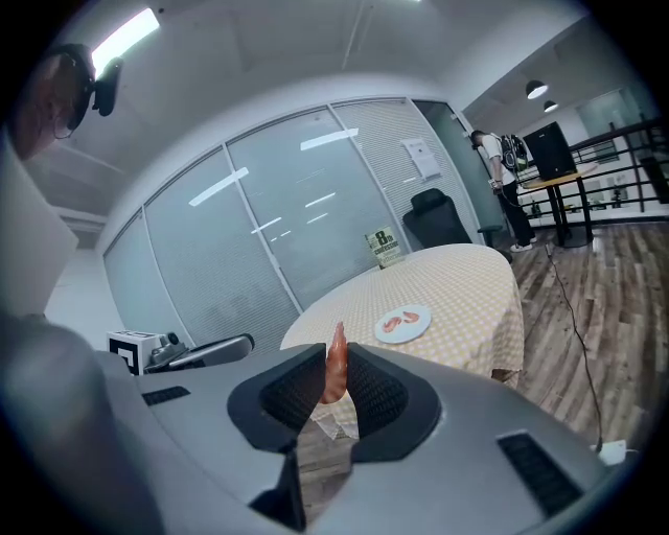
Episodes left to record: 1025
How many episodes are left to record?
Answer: 1025 episodes
Checking: how far is point 351,192 from my camera right now (cm)? A rough figure will do.
Answer: 125
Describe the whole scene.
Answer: A gripper holds a reddish-orange, shrimp-like item in front of a round table with a yellow and white checked cloth, where a white plate holds similar pieces. Behind the table are a black office chair and a wall of glass panels with blinds. On the right, a person stands near a tall desk on a wood-look floor.
Tell me: point 221,186 or point 470,345, which is nearer the camera?
Answer: point 470,345
Who's farther from the camera here, the sign card at 384,248 or point 230,309?
Answer: point 230,309
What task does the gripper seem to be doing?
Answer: Moving shrimp-like pieces to or from a plate
Say which is nearer to the lens: point 475,324 or point 234,178.
Answer: point 475,324
